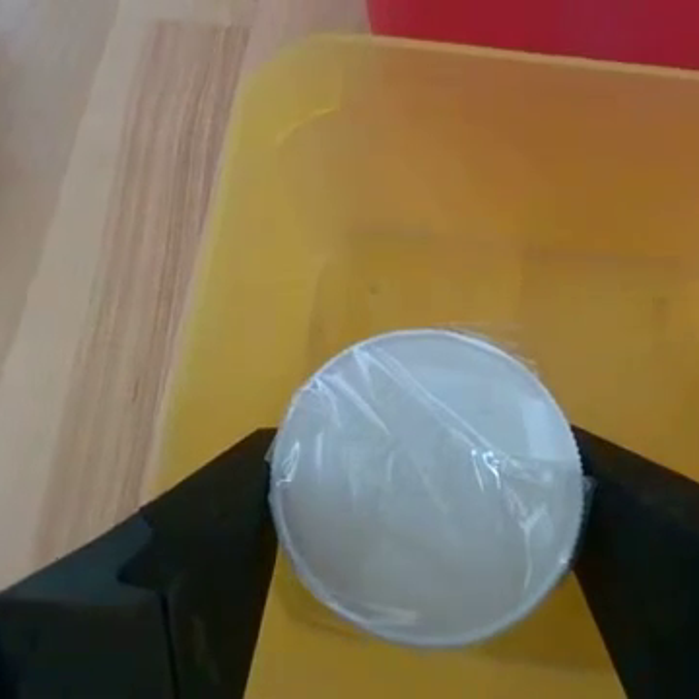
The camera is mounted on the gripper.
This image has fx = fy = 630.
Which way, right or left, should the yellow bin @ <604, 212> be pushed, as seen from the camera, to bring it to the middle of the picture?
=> left
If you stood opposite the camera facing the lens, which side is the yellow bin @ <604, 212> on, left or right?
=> left
